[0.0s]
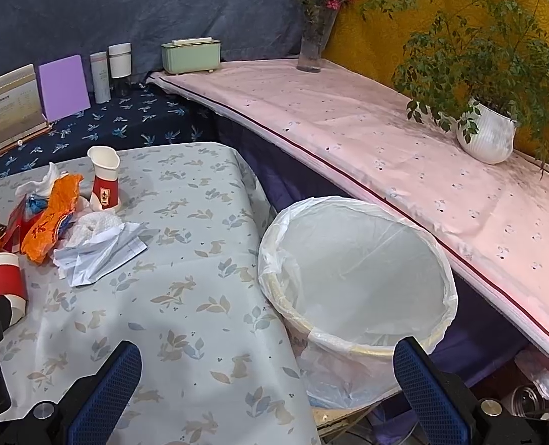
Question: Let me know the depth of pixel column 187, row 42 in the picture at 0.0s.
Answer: Roughly 877 mm.

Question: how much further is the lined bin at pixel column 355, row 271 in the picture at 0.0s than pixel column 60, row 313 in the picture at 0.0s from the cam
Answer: 233 mm more distance.

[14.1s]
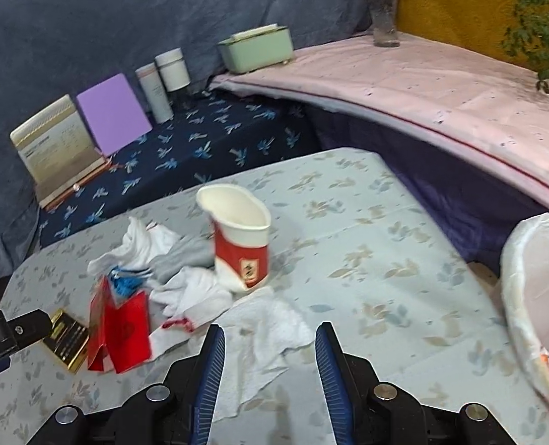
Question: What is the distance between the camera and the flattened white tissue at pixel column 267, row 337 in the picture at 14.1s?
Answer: 221 mm.

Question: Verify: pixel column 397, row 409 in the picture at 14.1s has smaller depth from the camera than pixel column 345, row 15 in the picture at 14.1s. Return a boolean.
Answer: True

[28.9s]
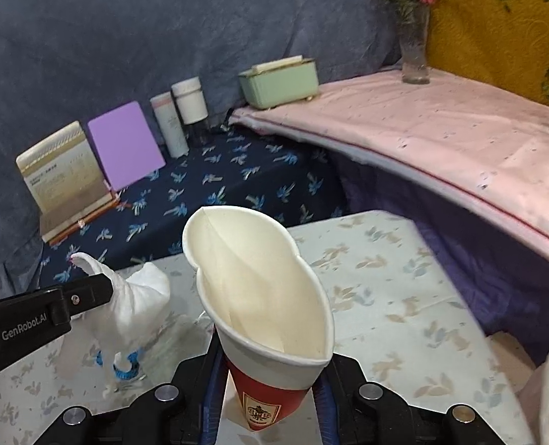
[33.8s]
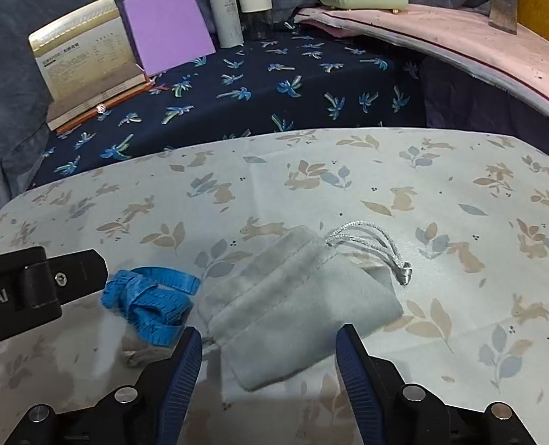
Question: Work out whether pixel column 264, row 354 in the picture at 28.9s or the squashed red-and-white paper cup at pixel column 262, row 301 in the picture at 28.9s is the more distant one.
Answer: That's the squashed red-and-white paper cup at pixel column 262, row 301 in the picture at 28.9s.

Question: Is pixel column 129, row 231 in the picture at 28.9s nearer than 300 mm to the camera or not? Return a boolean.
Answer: False

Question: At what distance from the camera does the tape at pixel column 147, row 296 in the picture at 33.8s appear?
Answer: 145 mm.

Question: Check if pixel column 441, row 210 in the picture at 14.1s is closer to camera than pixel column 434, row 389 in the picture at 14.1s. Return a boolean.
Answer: False

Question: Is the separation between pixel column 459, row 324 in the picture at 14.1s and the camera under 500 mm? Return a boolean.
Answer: True

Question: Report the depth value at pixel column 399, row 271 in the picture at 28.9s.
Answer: Roughly 305 mm.

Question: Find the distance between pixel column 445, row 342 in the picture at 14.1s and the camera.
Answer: It's 204 mm away.

